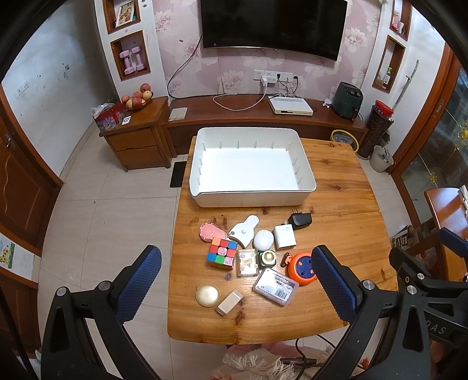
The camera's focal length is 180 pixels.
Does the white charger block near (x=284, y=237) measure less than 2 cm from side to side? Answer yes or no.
No
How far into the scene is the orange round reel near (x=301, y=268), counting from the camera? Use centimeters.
I'd say 35.0 cm.
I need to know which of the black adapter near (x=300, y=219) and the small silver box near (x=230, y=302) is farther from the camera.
That's the black adapter.
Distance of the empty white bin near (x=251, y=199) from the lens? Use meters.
Roughly 0.428 m.
